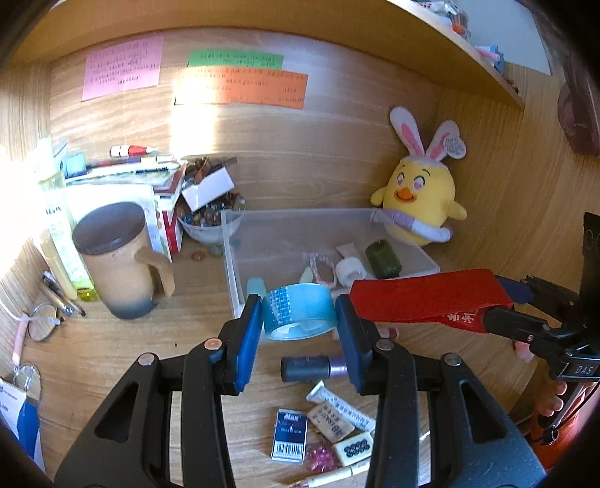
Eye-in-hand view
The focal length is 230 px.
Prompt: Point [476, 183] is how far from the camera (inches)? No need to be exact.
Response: Close to 14 inches.

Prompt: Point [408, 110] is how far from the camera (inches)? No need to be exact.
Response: Close to 14 inches.

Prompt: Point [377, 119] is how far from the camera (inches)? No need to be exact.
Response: Close to 15 inches.

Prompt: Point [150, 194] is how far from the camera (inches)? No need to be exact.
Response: Close to 8 inches.

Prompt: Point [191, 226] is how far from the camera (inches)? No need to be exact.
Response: Close to 12 inches.

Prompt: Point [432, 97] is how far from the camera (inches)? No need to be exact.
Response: Close to 15 inches.

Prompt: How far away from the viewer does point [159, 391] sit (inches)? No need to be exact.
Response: Its depth is about 2 inches.

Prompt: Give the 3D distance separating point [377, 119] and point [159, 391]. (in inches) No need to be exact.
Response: Best guess: 19 inches.

